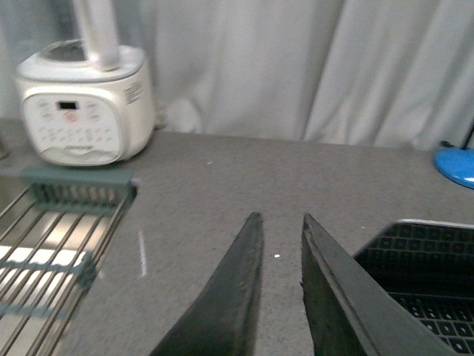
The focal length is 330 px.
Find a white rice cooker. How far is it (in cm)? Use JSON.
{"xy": [85, 87], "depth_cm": 49.9}
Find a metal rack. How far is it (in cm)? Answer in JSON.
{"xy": [46, 241], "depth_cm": 54.7}
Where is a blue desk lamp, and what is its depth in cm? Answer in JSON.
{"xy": [468, 167], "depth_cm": 62.5}
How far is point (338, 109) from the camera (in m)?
0.681
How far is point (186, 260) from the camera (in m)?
0.434
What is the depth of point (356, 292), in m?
0.066
